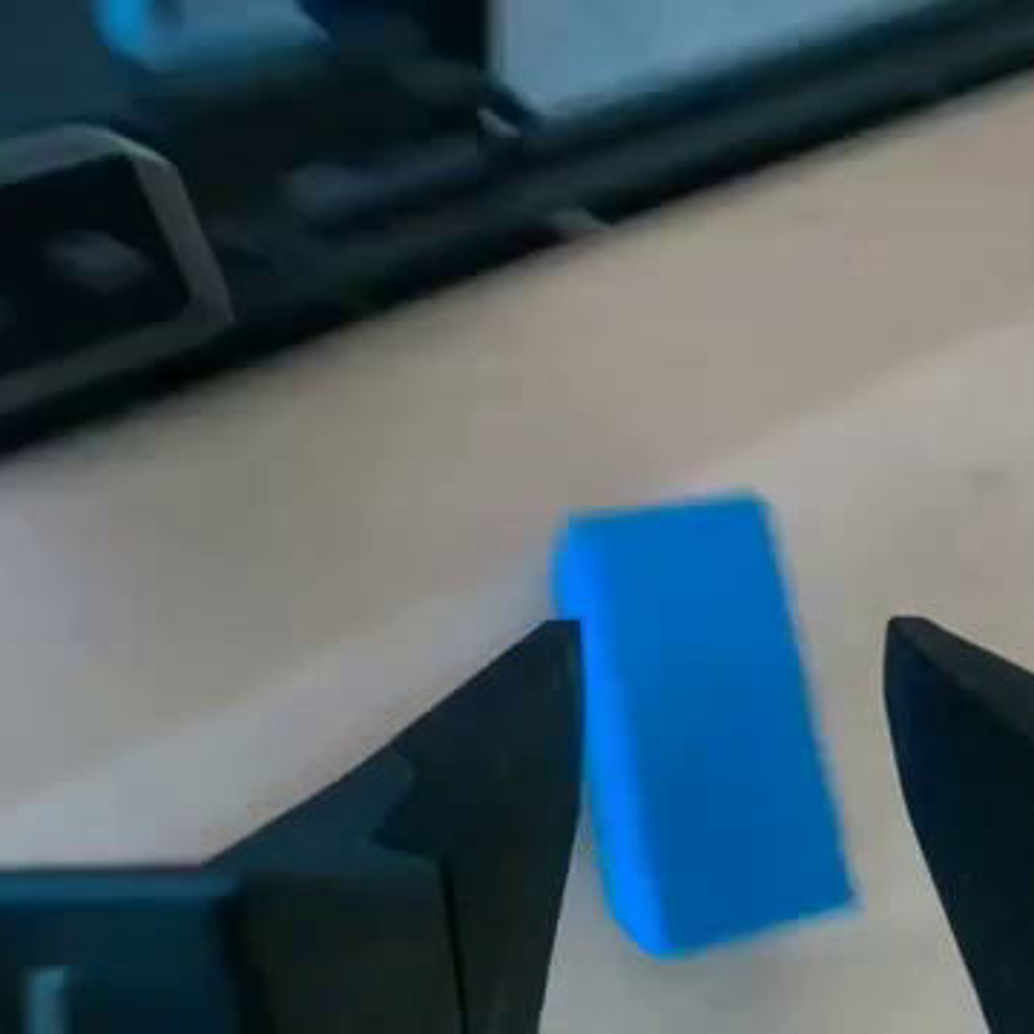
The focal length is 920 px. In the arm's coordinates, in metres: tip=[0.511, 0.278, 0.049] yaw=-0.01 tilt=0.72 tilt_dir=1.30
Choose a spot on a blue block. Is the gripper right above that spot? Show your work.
Blue block: at (722, 857)
Spot straight below the gripper: (723, 682)
Gap right in the picture ≈ -0.001 m
Gap up in the picture ≈ -0.021 m
Picture right, in the arm's axes = (cos(yaw), sin(yaw)) = (cos(-0.01), sin(-0.01)) = (1.000, -0.010)
Picture up, in the arm's axes = (-sin(yaw), cos(yaw)) = (0.010, 1.000)
Move = gap right × picture right + gap up × picture up = -0.001 × (1.000, -0.010) + (-0.021) × (0.010, 1.000) = (-0.001, -0.021) m
Target = tip + move = (0.511, 0.278) + (-0.001, -0.021) = (0.510, 0.257) m
Distance to move = √((-0.001)² + (-0.021)²) = 0.021 m
Lined up (within 0.02 m)? 0.021 ≥ 0.02, so no
